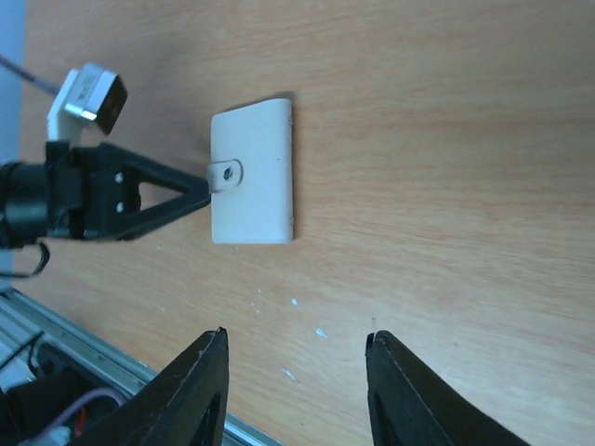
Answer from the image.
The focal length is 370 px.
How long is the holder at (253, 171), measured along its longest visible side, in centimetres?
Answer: Approx. 10.3 cm.
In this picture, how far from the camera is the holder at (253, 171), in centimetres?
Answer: Approx. 27.2 cm.
